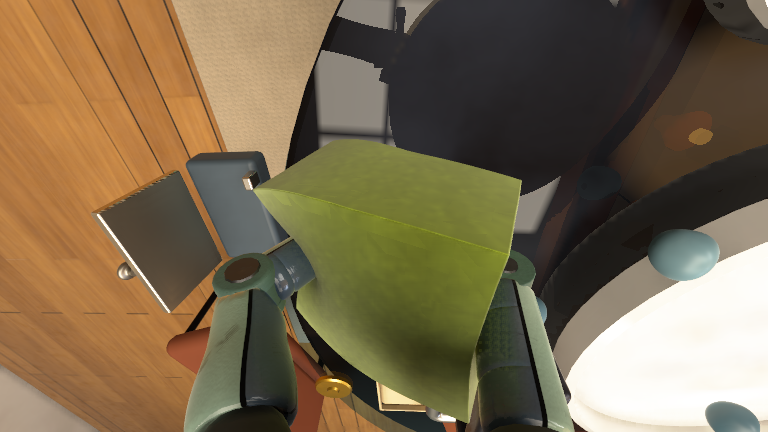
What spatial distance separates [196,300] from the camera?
1627 millimetres

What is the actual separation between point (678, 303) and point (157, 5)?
136.8 centimetres

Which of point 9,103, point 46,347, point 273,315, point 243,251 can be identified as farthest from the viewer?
point 46,347

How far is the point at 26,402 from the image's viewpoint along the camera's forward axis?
2320 mm

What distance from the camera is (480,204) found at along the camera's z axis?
4.6 cm

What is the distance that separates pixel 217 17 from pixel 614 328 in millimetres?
1163

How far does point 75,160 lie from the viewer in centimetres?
115.9

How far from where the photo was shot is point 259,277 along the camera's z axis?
60mm

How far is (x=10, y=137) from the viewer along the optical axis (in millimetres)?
1115

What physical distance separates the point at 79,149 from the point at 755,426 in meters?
1.874

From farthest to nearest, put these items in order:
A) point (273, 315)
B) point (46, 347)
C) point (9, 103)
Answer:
point (46, 347) > point (9, 103) > point (273, 315)

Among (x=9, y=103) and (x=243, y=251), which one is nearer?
(x=243, y=251)

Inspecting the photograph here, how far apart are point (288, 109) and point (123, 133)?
664mm

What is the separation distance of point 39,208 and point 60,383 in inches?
78.60

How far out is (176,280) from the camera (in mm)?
268

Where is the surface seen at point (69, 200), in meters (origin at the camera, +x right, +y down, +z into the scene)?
(-1.397, -0.069, 1.273)

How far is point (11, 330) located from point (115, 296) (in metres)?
1.008

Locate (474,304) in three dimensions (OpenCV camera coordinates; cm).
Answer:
(1.4, 1.3, 4.3)

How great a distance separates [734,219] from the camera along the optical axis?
274 millimetres

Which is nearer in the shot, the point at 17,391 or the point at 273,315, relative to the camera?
the point at 273,315

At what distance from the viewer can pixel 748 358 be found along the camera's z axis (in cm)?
41.7

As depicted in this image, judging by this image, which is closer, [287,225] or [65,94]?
[287,225]

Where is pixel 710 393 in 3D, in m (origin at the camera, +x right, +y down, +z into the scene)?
(0.541, 0.294, 0.475)
